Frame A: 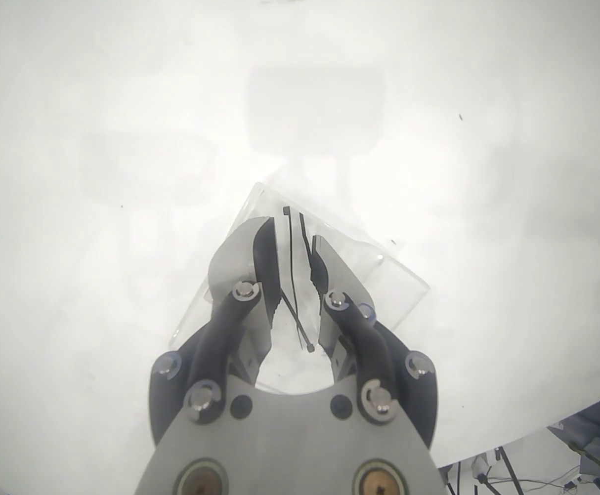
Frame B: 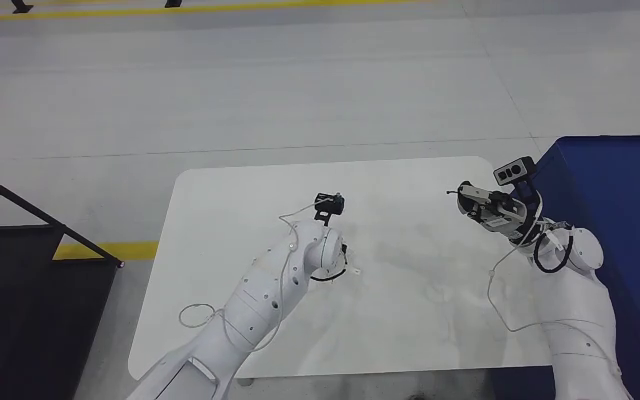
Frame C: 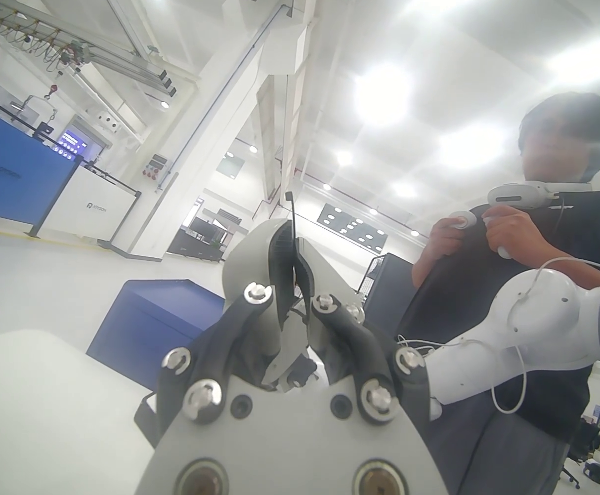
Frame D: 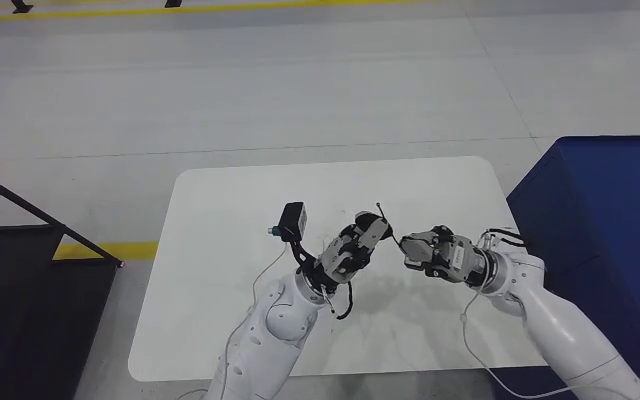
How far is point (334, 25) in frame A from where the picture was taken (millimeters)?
Maybe 108 mm.
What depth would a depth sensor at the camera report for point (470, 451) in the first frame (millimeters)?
About 235 mm.
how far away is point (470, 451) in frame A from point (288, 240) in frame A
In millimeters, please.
Around 303 mm.
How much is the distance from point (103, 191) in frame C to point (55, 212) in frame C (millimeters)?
The distance is about 702 mm.
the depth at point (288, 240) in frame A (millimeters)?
Point (288, 240) in frame A sits about 144 mm away.
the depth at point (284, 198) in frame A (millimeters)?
I'd say 136 mm.
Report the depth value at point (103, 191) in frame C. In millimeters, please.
It's about 3361 mm away.
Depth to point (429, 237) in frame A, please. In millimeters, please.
Point (429, 237) in frame A sits about 150 mm away.
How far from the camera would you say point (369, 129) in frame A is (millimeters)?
Estimated at 126 mm.
